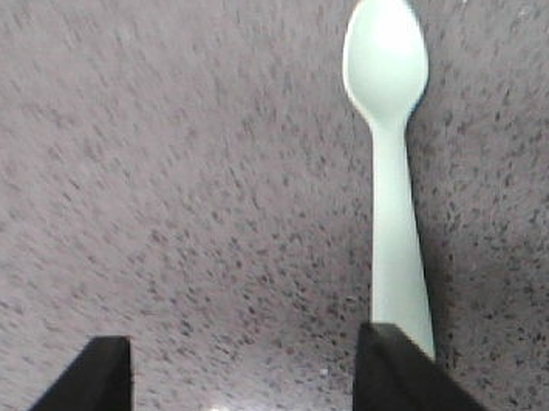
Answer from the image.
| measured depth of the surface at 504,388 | 0.284 metres |
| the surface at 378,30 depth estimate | 0.302 metres |
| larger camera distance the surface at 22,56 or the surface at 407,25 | The surface at 22,56 |
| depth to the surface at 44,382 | 0.318 metres |
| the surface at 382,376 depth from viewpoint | 0.104 metres |
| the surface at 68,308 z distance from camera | 0.321 metres |
